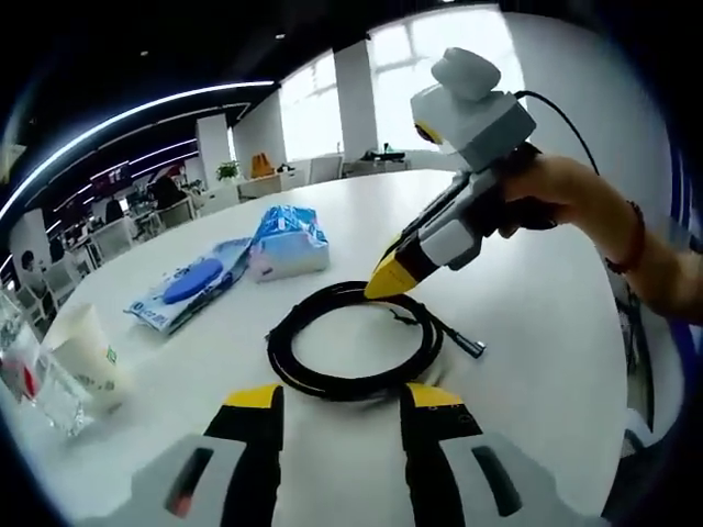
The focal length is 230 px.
**Question:** The spot at <533, 377> closer than 0.22 meters to the lens?
**Answer:** Yes

**Question:** The spot at <323, 169> closer than 3.8 meters to the lens?
**Answer:** Yes

**Question:** The spot at <334, 331> closer than 0.28 meters to the lens?
**Answer:** Yes

